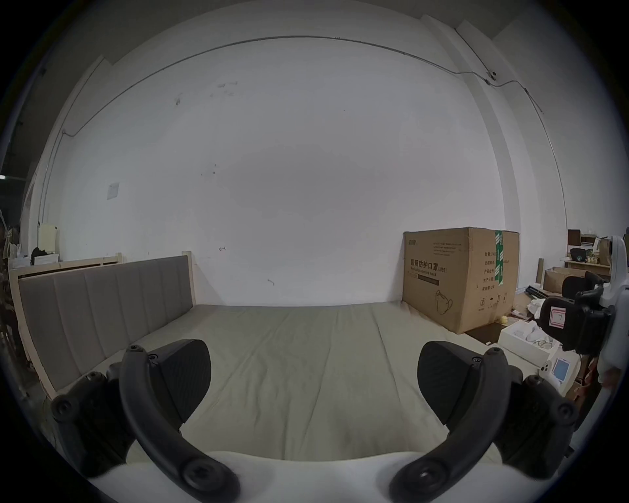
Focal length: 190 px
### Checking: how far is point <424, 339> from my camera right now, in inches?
26.0 inches.

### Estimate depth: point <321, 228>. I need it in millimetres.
1184 millimetres.

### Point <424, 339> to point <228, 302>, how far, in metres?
1.188 metres.

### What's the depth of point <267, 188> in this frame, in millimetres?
1147 millimetres.

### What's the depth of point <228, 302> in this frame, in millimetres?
1167 millimetres.

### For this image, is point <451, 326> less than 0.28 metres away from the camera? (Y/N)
N.

